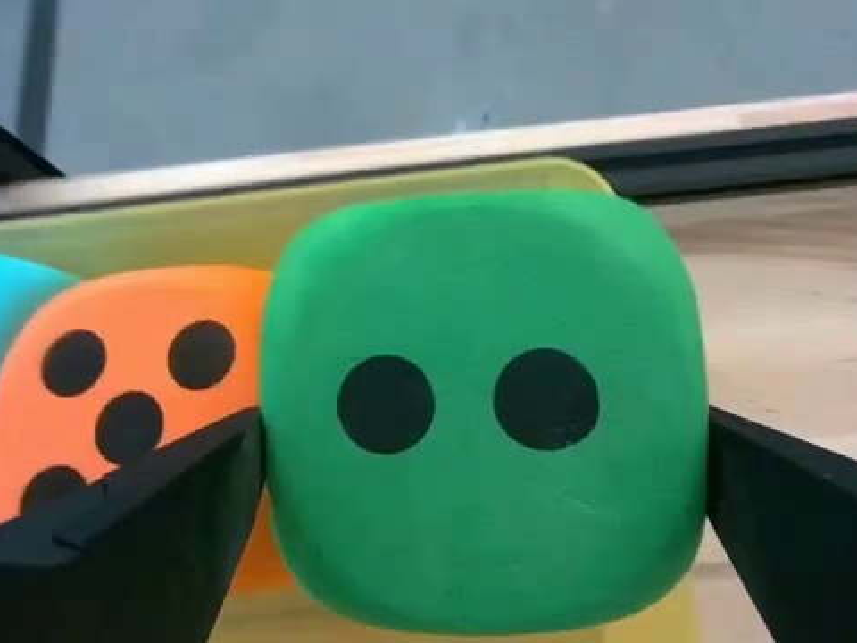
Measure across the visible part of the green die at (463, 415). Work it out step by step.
Physical size ≈ 7.4 cm
Opposite edges: (266, 426), (705, 402)
Size in pixels = √((705 − 266)² + (426 − 402)²) = 440 px
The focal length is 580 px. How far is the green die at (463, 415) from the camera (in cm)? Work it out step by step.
Distance = focal length × physical size ÷ size in pixels = 580 × 7.4 ÷ 440 = 9.8 cm
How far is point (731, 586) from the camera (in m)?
0.197
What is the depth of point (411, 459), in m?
0.096
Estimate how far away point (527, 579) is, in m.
0.095
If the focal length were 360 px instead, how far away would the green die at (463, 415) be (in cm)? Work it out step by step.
Distance = focal length × physical size ÷ size in pixels = 360 × 7.4 ÷ 440 = 6.1 cm
